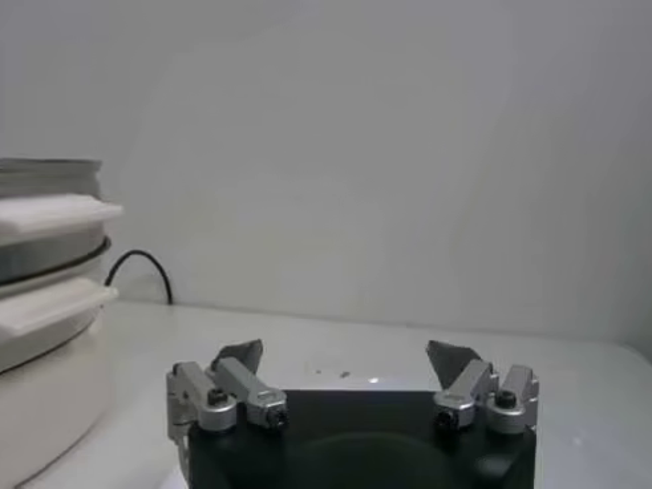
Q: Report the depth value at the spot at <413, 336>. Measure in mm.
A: 561 millimetres
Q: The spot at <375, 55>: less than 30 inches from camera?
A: yes
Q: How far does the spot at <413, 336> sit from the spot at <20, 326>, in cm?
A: 43.3 centimetres
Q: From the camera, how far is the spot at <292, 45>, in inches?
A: 21.6 inches
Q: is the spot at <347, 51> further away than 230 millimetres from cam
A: yes
